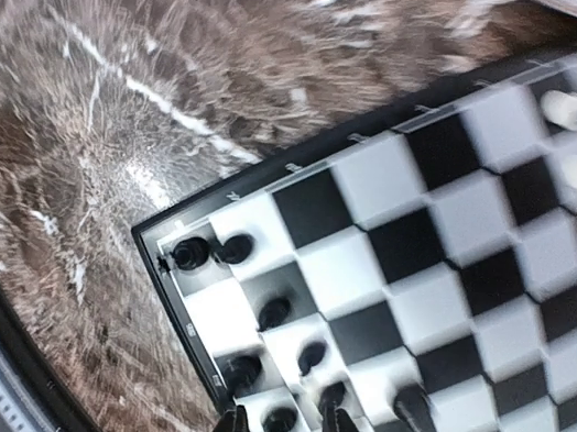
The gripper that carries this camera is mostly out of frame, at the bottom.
Operator: With depth held fixed, what translation aligns the gripper with the white chessmen at <569, 110> (cm)?
Robot: 13.0cm right and 8.2cm up, roughly.
Operator: the move, not forward, that aims the claw at the black pawn at <192, 251> (cm)?
Robot: I'd say 4.4cm left and 0.5cm up.
Operator: Left or right of the claw is the chessboard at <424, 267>?
Robot: I'd say right.
Operator: Given the gripper's current pointing direction, how far ahead of the fingertips is the black pawn at <192, 251> (cm)?
Robot: 9.3cm forward.
